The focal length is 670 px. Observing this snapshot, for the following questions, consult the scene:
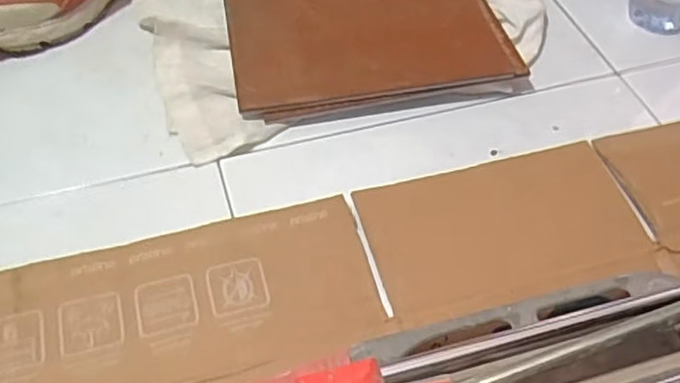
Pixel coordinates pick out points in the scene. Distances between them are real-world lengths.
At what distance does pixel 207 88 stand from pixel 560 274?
1.115 ft

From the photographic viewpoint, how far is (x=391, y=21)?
2.133 feet

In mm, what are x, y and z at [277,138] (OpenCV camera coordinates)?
(-53, -46, 586)

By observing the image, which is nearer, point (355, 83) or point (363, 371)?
point (363, 371)

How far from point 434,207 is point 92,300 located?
0.859ft

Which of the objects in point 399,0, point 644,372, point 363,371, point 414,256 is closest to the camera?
point 363,371

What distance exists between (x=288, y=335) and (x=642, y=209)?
30.6cm

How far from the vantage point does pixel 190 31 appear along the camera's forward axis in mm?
633

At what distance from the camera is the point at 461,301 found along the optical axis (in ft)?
1.607

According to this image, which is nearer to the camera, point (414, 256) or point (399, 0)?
point (414, 256)

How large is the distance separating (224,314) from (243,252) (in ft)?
0.161

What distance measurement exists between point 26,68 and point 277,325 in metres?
0.365

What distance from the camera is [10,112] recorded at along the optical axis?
60.2 cm

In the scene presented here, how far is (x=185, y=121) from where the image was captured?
59.2cm

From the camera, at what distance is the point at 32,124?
1.945 ft

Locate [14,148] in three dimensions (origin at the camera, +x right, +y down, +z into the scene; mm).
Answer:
(-267, -36, 572)

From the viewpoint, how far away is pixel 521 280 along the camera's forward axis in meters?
0.499

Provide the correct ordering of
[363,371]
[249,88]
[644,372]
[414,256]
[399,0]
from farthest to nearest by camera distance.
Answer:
[399,0] → [249,88] → [414,256] → [644,372] → [363,371]

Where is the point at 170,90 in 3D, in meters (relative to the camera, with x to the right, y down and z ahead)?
(-0.149, -0.090, 0.602)

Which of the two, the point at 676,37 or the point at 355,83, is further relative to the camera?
the point at 676,37

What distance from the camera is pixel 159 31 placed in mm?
629

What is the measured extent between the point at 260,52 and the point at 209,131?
0.096 m

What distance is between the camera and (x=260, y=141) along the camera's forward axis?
0.581 meters
